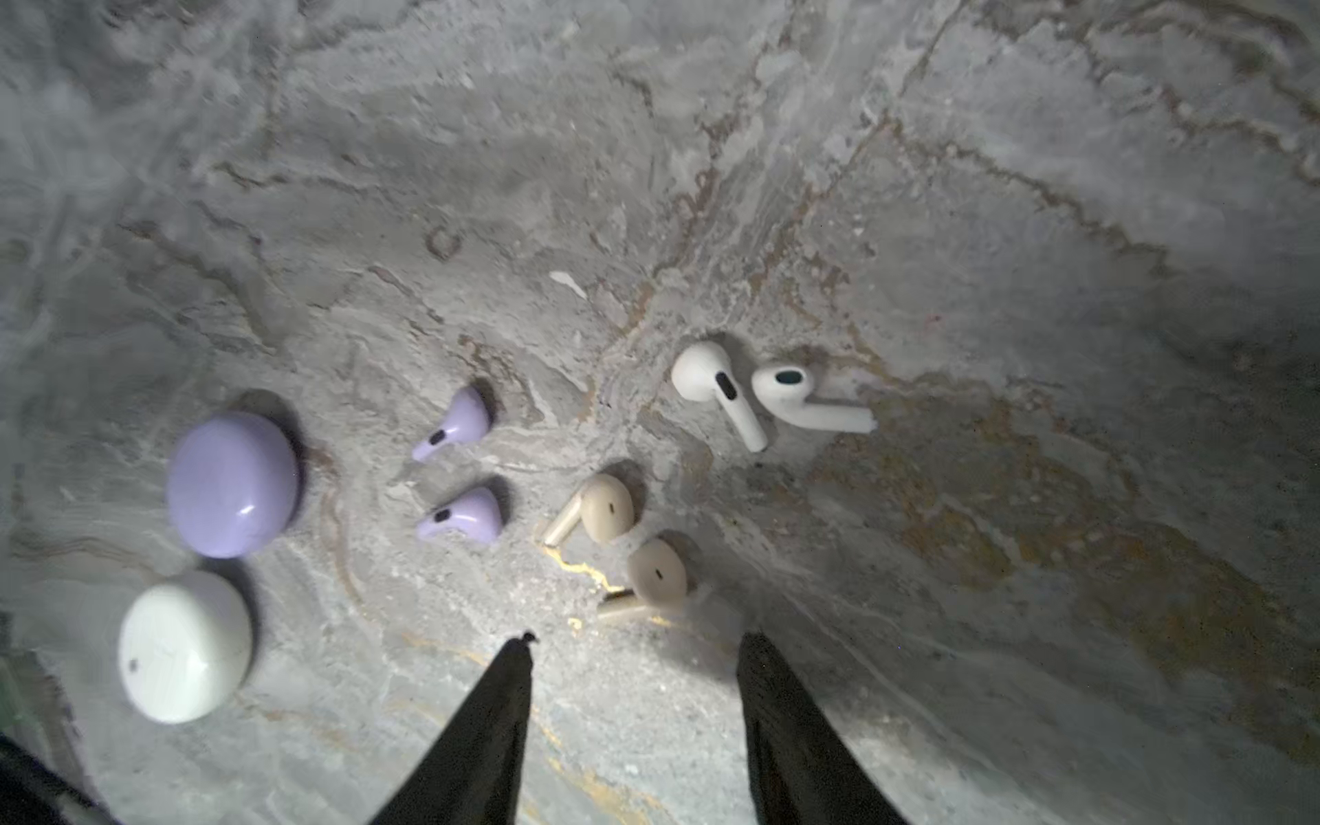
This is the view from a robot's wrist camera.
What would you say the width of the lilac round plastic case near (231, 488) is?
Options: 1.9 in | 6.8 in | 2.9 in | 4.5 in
1.9 in
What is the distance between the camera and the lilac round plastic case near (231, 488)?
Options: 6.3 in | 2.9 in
6.3 in
